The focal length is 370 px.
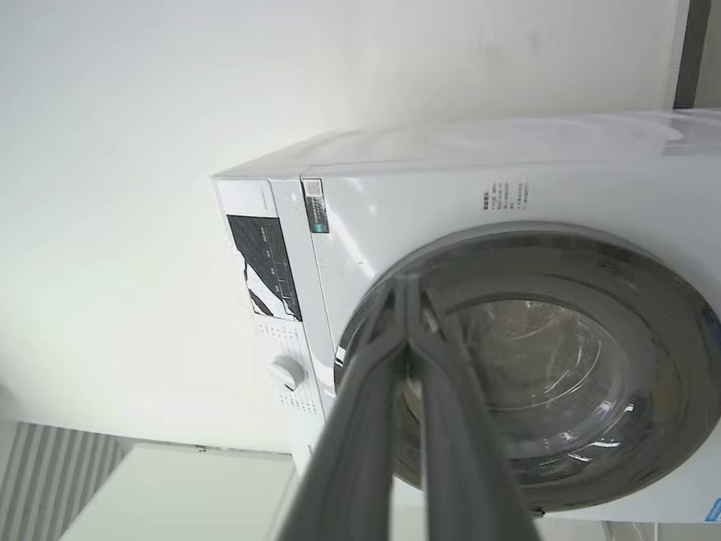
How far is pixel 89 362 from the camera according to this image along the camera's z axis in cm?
170.5

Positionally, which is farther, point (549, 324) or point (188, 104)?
point (188, 104)

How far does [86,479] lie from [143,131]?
181.8 centimetres

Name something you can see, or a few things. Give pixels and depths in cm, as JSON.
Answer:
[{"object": "door", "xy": [662, 300], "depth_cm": 34.9}]

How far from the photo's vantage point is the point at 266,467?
1.600 m

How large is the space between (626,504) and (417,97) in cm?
93.8

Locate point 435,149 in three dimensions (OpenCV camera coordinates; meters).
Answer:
(0.101, -0.165, 0.494)

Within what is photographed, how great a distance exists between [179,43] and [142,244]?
654 mm

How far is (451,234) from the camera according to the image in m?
0.416

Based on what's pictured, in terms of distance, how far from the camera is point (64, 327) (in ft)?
5.356

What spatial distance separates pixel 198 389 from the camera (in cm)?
161.2

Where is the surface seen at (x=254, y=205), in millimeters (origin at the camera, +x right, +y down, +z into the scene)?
(-129, -81, 472)

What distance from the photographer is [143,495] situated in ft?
5.125

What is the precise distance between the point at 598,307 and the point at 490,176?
18.9 centimetres

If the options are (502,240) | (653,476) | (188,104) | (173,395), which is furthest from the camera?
(173,395)

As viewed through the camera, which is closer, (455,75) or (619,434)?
(619,434)

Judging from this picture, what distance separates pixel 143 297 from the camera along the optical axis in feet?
4.719

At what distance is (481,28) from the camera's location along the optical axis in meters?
0.804
